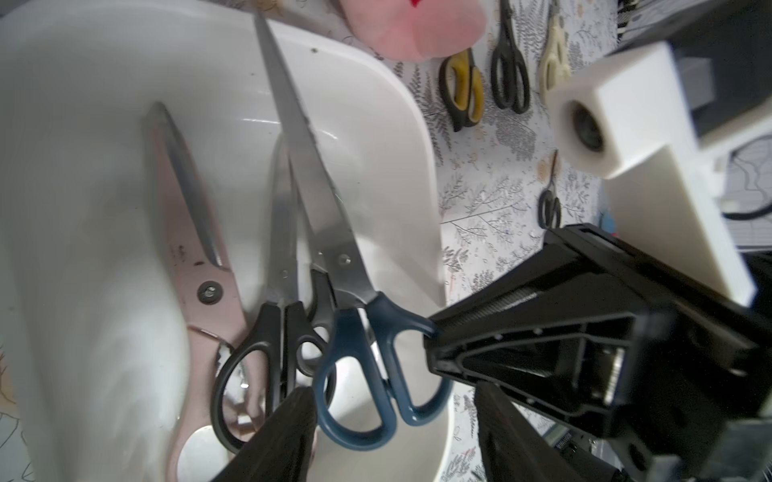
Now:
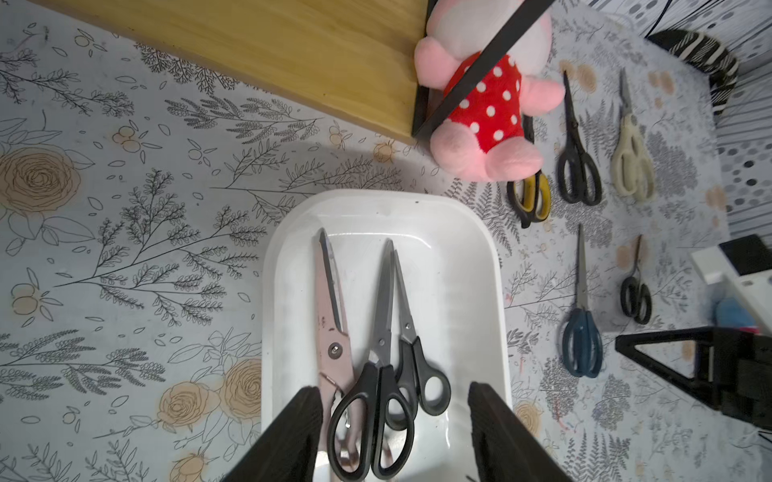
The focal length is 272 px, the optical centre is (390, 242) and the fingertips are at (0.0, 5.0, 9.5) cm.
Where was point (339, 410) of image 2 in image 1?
[227, 369]
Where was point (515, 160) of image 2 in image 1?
[453, 16]
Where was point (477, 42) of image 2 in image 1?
out of view
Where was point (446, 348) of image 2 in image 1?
[374, 274]
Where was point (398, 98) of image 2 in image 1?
out of view
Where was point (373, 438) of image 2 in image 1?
[281, 395]
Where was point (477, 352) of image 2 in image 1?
[408, 274]
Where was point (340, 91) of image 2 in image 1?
out of view
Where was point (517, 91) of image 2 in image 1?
out of view
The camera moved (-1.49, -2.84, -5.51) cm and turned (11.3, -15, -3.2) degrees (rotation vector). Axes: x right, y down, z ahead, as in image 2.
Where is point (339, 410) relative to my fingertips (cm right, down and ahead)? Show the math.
In image 1: (227, 369)
Lens distortion: small
With the camera's turn undone = (227, 369) rotated by (-11.3, 15, 3.2) degrees = (293, 413)
Disparity in x = 293 - 339 = -46 px
Pixels from centre = 293 - 390 = -97 px
Depth = (focal length * move right - pixels from centre * move ahead) / disparity = (272 * (-1.49) - (-97) * (-5.51)) / (-46) = (-405.28 - 534.47) / (-46) = -939.75 / (-46) = 20.4 cm
Right of the camera ~ -3.9 cm
Down from the camera ~ 11.9 cm
Offset = (right, down, depth) - fingertips = (-3.9, 11.9, 20.4) - (0.0, 5.0, 9.5) = (-3.9, 6.9, 10.9) cm
Would the fingertips close on that exact spot? no
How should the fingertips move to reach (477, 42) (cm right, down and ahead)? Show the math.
In image 1: out of view, so can't triangulate
Depth by eye ~ 23.3 cm
Right of the camera ~ 7.4 cm
Down from the camera ~ -16.1 cm
Offset = (right, down, depth) - fingertips = (7.4, -16.1, 23.3) - (0.0, 5.0, 9.5) = (7.4, -21.1, 13.8) cm
Would the fingertips close on that exact spot? no
